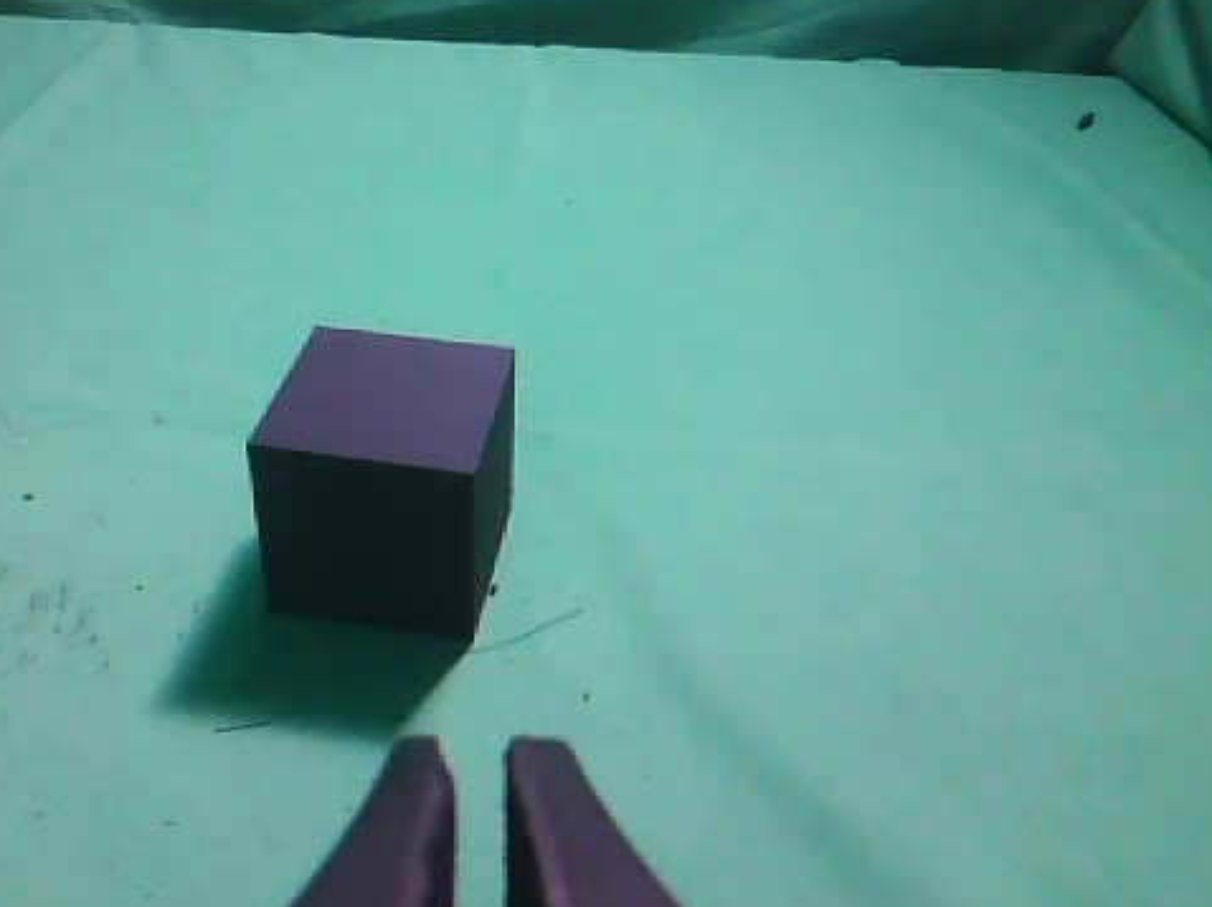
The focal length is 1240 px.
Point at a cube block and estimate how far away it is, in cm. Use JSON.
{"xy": [381, 447], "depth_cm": 28.6}
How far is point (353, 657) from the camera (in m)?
0.306
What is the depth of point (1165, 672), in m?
0.305
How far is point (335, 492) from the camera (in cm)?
29.0
